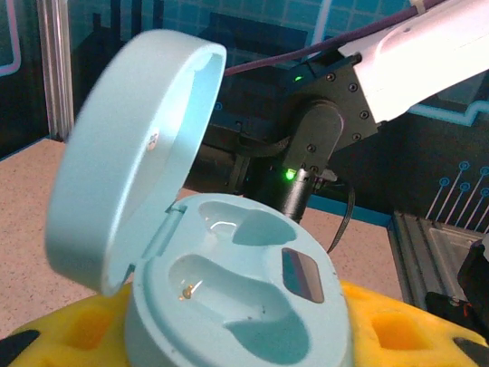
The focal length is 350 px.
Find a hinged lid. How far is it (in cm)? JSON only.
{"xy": [137, 134], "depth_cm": 5.0}
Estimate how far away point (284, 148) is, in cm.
25.7
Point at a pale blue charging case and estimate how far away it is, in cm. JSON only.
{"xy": [215, 317], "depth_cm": 6.0}
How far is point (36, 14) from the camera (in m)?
0.653
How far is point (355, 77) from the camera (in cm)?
23.9
